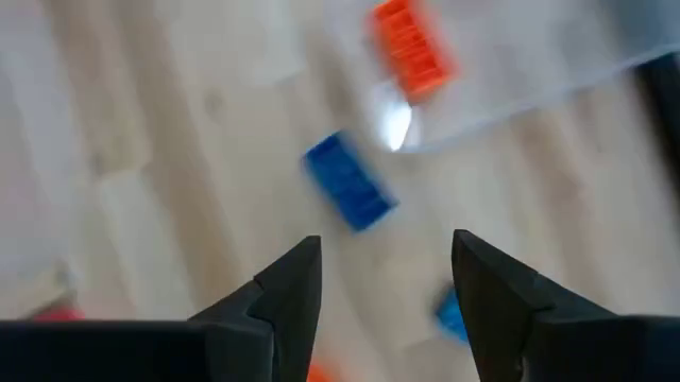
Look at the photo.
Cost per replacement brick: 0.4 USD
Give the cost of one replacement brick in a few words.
0.4 USD

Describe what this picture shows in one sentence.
A blurry view past two black gripper fingers shows toy bricks on a light wood-grain surface, with an orange brick in a translucent container near the top.

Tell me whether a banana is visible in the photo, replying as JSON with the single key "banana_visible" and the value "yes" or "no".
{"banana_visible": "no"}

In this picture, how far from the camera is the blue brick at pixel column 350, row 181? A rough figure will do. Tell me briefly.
About 0.23 meters from the camera.

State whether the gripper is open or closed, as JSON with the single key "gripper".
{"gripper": "open"}

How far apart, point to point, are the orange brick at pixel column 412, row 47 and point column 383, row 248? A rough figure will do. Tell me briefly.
The distance is about 0.14 meters.

